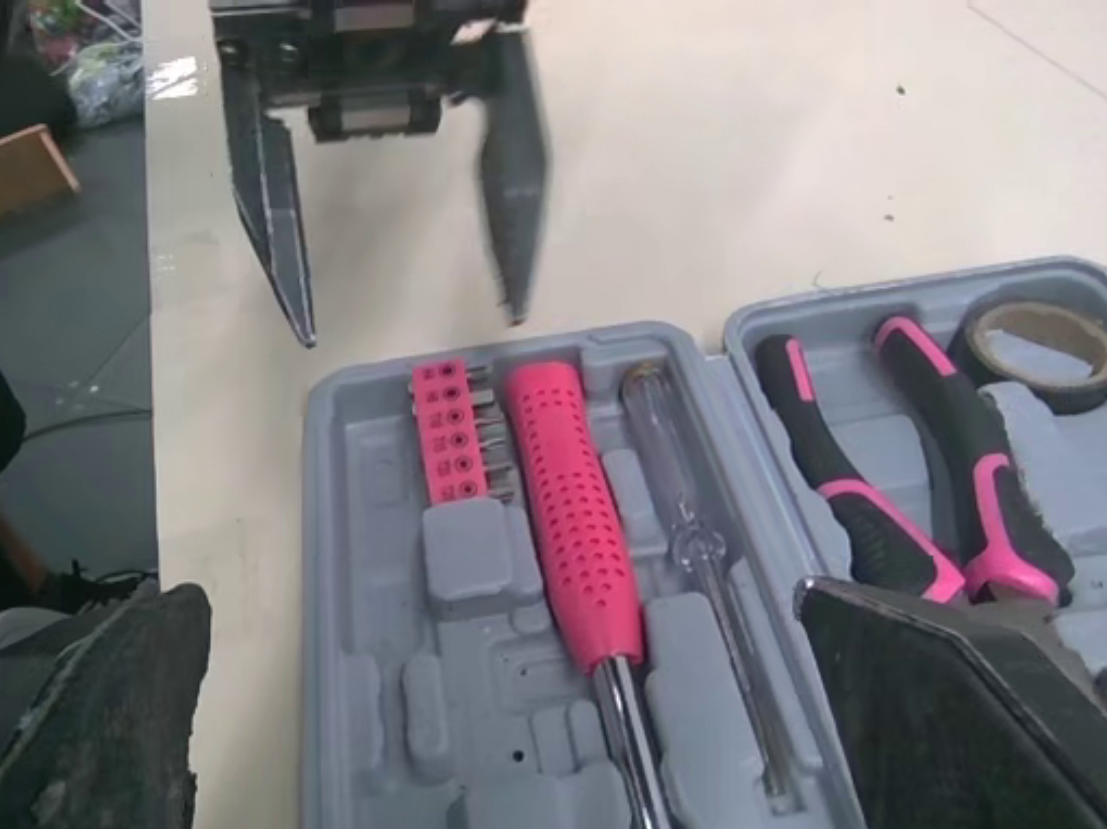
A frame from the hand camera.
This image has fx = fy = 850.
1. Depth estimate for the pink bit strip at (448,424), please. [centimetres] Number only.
24.2
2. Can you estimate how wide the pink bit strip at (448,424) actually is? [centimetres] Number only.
1.7
